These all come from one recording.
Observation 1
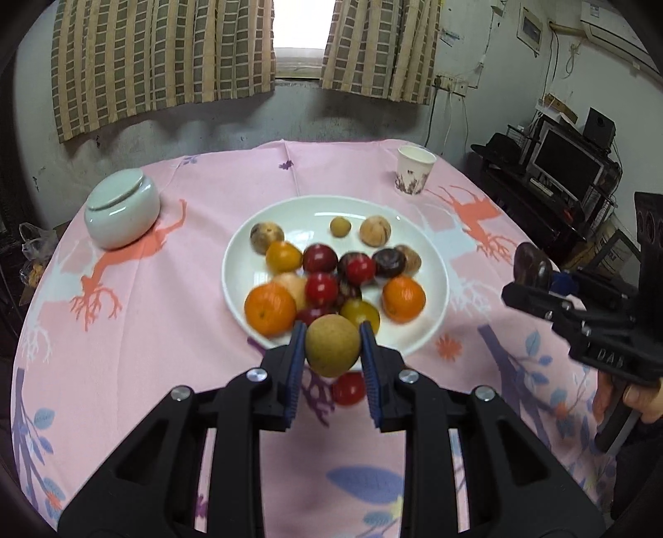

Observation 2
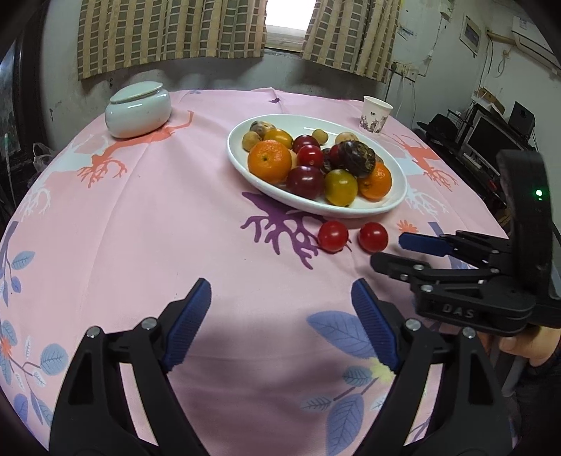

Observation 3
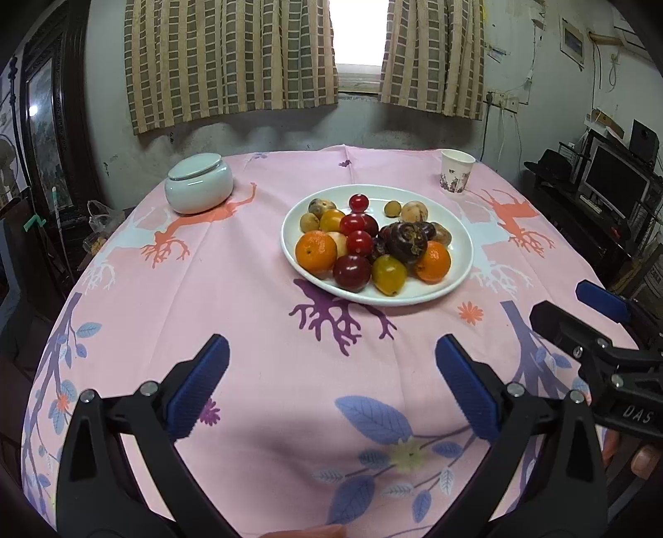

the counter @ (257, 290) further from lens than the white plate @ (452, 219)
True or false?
false

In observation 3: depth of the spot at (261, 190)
~0.455 m

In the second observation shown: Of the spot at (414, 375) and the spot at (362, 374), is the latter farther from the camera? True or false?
true

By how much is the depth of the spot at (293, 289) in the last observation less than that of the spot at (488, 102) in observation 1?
0.711 m

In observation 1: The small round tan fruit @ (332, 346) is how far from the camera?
~0.101 m

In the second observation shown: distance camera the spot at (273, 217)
~0.214 m

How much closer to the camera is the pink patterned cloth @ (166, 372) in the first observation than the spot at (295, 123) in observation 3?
0.767 m

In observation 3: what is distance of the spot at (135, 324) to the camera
~0.234 m

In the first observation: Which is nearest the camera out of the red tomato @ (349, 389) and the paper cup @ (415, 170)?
the red tomato

